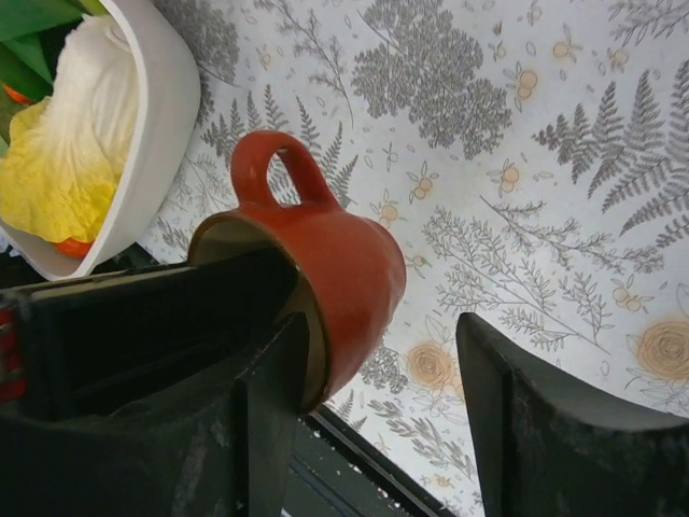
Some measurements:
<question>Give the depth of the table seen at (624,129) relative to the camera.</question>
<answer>26.2 cm.</answer>
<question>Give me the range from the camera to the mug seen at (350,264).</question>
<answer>13.6 cm.</answer>
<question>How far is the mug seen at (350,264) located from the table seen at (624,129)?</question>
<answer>22.2 cm.</answer>
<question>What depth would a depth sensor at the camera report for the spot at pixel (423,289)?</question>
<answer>35.7 cm.</answer>
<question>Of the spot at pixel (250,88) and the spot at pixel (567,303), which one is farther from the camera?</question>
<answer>The spot at pixel (250,88).</answer>
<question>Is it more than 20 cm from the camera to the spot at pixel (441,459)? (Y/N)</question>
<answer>Y.</answer>
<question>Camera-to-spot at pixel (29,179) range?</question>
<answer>40.7 cm.</answer>
